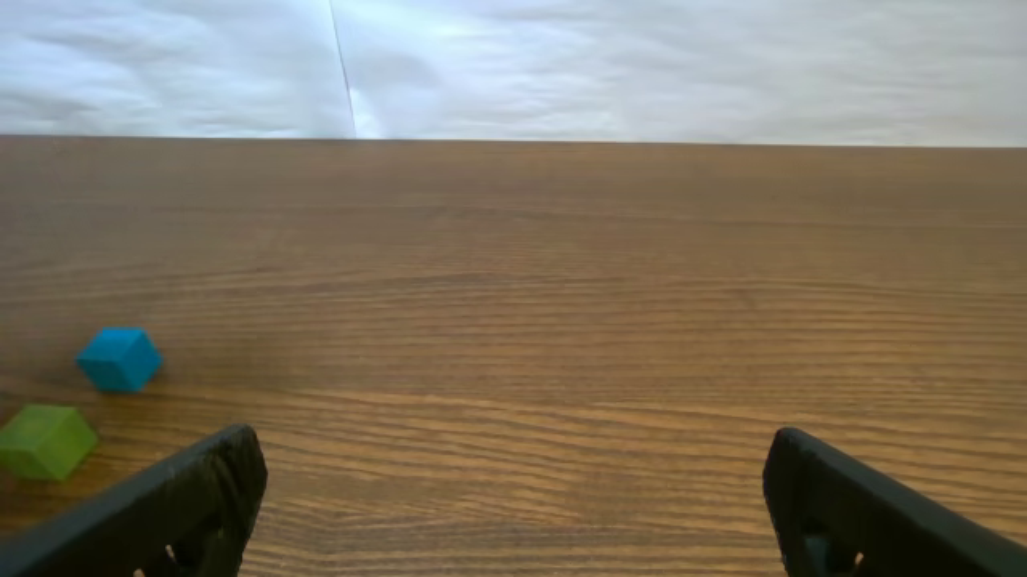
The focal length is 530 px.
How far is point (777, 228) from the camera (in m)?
0.45
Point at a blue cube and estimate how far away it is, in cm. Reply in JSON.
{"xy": [119, 359], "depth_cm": 29.9}
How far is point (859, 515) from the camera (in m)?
0.07
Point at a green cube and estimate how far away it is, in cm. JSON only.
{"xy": [45, 441], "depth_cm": 25.0}
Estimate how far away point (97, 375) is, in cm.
30.6
